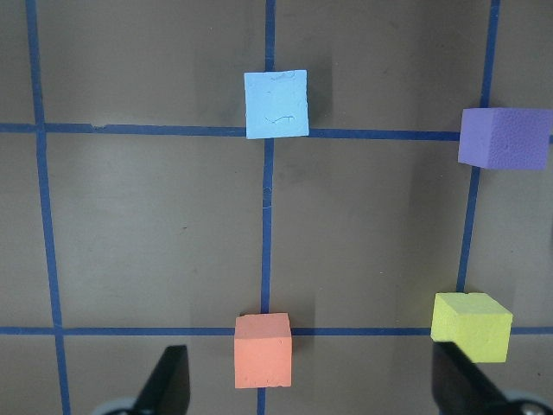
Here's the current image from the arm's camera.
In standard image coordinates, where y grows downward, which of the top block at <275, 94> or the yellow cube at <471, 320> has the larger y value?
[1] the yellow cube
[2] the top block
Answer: 1
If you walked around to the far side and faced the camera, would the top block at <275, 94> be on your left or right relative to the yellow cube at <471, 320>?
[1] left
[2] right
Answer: 2
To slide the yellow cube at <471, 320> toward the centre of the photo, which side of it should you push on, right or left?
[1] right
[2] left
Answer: 1
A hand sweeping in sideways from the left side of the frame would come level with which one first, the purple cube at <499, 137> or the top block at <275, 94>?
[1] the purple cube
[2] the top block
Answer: 2
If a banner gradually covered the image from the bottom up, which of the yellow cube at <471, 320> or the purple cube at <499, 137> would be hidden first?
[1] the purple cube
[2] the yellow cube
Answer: 2
